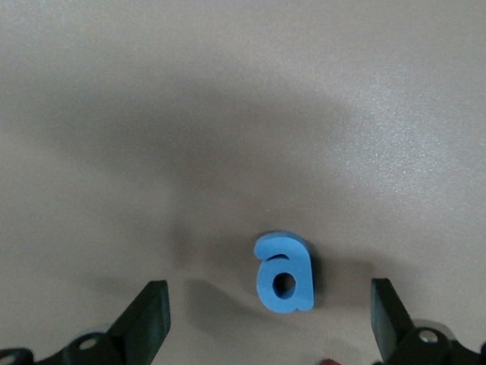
Q: Can you estimate how wide the blue letter @ (283, 251) actually is? No need to be exact. Don't use digits.
A: Two centimetres.
Q: how long the blue letter @ (283, 251) in real life
No need to be exact. Don't use digits.
A: Three centimetres.
